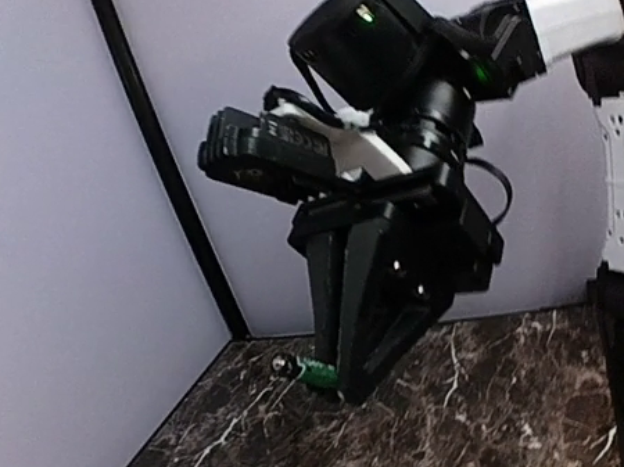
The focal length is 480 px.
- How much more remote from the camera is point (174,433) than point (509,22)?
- 18.1 inches.
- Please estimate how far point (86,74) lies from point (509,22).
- 30.7 inches.
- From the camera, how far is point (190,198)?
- 38.0 inches.
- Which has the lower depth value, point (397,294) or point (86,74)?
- Point (397,294).
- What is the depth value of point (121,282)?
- 31.6 inches.
